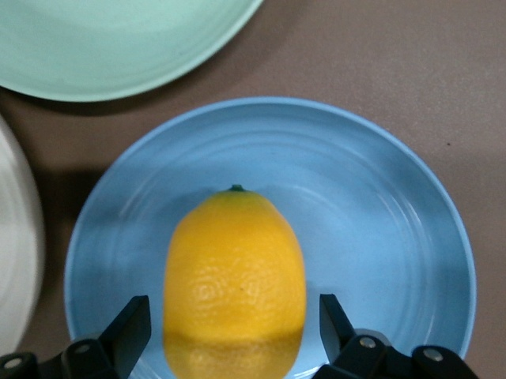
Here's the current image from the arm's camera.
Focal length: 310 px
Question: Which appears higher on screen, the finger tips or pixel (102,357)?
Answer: The finger tips are higher in the camera image.

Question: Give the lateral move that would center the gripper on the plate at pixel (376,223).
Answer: 72 millimeters right, roughly.

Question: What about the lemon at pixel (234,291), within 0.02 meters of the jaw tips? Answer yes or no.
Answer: no

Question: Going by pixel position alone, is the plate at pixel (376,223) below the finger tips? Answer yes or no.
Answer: No.

